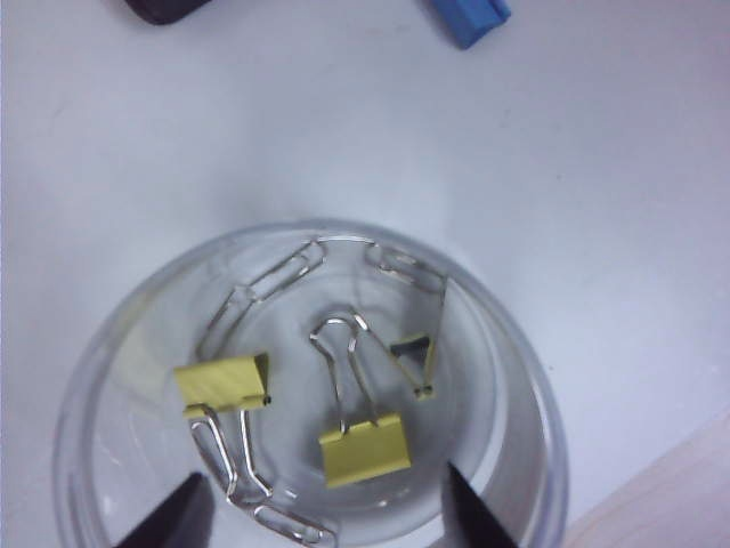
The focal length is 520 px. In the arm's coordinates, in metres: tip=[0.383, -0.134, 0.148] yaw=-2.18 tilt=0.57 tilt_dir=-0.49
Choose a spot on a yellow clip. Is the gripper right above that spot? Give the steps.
Yellow clip: at (232, 383)
Where the gripper would land: (360, 409)
Offset right in the picture ~ -0.037 m
Offset up in the picture ~ 0.008 m
Picture right, in the arm's axes = (cos(yaw), sin(yaw)) = (cos(-2.18), sin(-2.18)) = (-0.572, -0.820)
Picture up, in the arm's axes = (-sin(yaw), cos(yaw)) = (0.820, -0.572)
Move = offset right * picture right + offset up * picture up = -0.037 * (-0.572, -0.820) + 0.008 * (0.820, -0.572) = (0.028, 0.026) m
Target = tip + move = (0.383, -0.134) + (0.028, 0.026) = (0.411, -0.108) m
Length of the move = sqrt(0.028**2 + 0.026**2) = 0.038 m
Lined up (within 0.02 m)? 0.038 >= 0.02, so no
